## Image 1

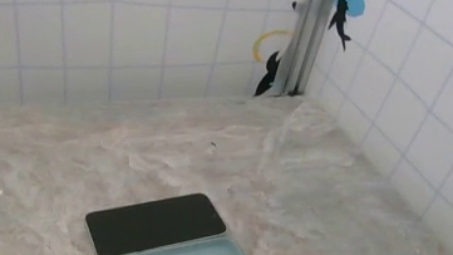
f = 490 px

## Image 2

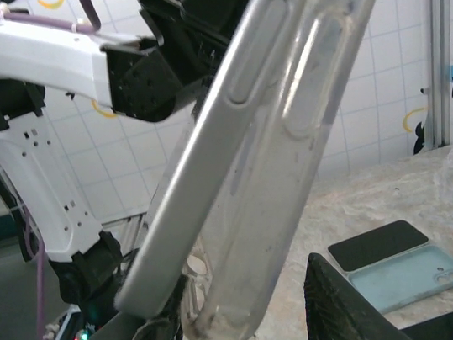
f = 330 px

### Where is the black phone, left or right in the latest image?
right

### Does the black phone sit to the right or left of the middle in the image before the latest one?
left

